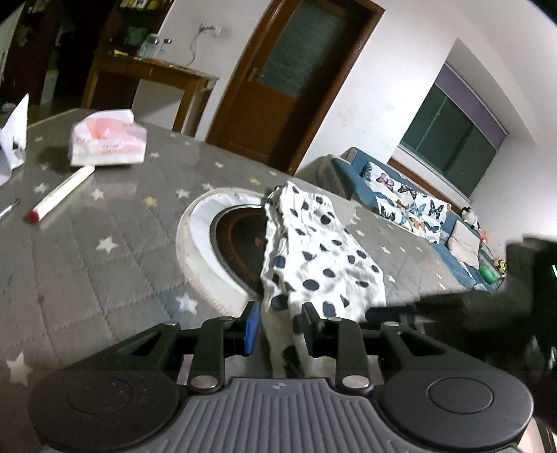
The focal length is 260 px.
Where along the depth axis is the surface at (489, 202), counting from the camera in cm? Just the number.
282.3
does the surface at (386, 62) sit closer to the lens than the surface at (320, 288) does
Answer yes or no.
no
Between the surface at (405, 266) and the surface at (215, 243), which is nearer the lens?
surface at (215, 243)
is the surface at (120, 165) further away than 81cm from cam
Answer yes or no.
no
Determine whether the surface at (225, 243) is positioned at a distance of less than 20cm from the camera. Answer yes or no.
no
